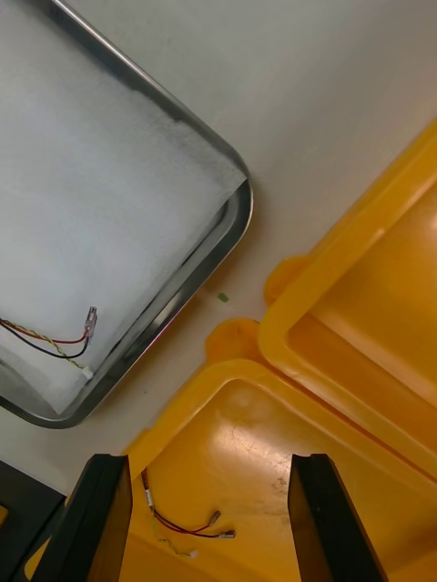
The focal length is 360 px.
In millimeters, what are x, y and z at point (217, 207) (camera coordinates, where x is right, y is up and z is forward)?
(4, 52, 226)

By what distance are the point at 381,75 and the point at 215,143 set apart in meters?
0.106

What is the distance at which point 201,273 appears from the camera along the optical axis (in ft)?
0.722

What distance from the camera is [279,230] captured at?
0.792 ft

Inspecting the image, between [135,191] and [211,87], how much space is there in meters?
0.077

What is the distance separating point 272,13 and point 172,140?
86 mm

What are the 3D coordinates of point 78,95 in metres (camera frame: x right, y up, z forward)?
(-0.079, 0.116, 0.212)

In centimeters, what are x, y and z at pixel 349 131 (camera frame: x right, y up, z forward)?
(8.3, 9.6, 21.4)

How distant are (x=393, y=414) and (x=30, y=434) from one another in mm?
311

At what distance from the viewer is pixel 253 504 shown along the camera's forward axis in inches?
13.40

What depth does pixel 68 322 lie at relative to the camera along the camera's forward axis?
27.1 centimetres

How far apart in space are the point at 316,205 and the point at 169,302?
0.373 feet

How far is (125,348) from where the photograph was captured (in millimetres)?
252

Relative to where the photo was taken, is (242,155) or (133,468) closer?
(242,155)

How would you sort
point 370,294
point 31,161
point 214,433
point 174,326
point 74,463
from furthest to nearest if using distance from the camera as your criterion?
point 74,463 > point 214,433 > point 174,326 > point 370,294 > point 31,161

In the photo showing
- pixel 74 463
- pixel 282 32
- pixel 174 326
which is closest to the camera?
pixel 282 32

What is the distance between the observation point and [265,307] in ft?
0.867

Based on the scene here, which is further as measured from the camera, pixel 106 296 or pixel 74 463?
pixel 74 463

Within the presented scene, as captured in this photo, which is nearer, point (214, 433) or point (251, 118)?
point (251, 118)

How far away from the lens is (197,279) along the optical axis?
22.2 cm

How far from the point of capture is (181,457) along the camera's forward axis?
324 millimetres

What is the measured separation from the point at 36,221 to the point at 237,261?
140 mm

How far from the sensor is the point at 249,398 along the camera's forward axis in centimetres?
29.3
